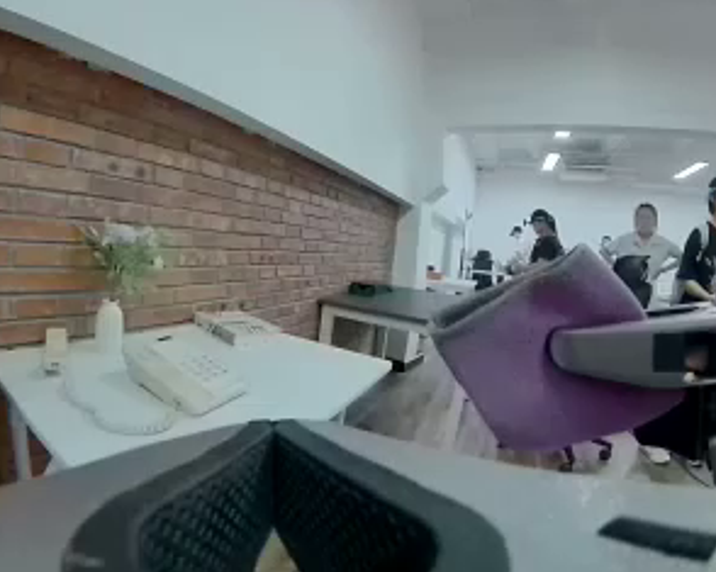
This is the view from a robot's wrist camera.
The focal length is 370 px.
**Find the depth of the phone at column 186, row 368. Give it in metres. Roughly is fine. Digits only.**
0.63

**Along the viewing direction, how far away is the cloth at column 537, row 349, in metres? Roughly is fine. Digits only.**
0.23

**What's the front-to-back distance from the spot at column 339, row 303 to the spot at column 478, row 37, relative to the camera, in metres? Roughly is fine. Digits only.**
0.83

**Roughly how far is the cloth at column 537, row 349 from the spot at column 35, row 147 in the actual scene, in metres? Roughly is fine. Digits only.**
0.92

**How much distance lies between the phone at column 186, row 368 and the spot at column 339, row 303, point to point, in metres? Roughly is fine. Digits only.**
1.33

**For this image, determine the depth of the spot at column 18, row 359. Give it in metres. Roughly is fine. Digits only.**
0.55

